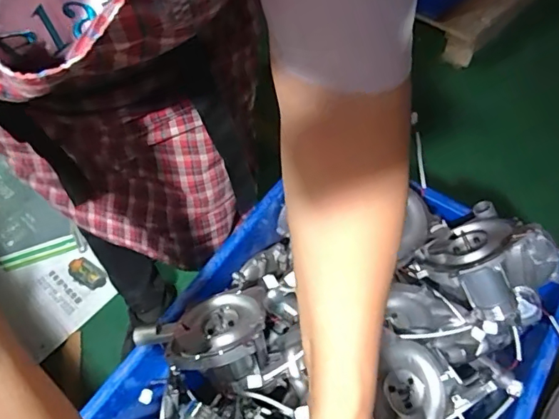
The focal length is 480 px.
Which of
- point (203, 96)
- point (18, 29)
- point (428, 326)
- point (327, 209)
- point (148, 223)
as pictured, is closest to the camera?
point (18, 29)

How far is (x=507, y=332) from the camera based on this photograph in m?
0.604

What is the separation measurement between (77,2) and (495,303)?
1.690 ft

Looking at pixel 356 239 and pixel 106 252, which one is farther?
pixel 106 252

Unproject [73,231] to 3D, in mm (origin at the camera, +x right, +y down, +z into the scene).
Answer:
(-528, 57, 1227)

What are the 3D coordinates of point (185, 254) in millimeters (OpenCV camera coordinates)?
(-140, 66, 715)

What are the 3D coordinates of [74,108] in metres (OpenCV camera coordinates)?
(-0.193, -0.095, 0.452)

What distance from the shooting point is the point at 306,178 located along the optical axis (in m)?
0.304

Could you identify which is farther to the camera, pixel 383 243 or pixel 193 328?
pixel 193 328

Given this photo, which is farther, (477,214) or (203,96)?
(477,214)

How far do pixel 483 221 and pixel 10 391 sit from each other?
1.700ft

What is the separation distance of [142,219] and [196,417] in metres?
0.273

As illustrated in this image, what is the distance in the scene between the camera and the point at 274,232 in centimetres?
73.3

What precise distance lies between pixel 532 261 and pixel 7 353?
607 millimetres

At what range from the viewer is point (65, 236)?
47.99 inches

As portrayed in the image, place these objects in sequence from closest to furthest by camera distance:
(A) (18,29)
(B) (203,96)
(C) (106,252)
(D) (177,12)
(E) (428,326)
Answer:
1. (A) (18,29)
2. (D) (177,12)
3. (B) (203,96)
4. (E) (428,326)
5. (C) (106,252)

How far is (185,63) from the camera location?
0.464m

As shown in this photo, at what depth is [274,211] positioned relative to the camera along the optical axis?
715 millimetres

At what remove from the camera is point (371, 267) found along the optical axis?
307 mm

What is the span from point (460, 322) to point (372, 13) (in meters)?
0.420

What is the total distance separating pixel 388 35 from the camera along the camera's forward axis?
0.886 feet

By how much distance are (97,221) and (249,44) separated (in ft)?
1.246

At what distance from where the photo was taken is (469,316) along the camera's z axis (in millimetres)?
565
